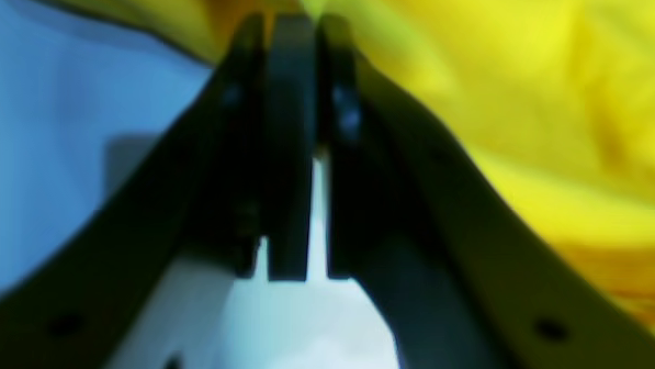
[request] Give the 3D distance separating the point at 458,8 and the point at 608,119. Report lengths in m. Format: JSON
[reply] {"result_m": 0.065}
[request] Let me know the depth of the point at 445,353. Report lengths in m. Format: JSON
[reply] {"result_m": 0.073}
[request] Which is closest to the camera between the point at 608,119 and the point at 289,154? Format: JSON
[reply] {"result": "point at 289,154"}
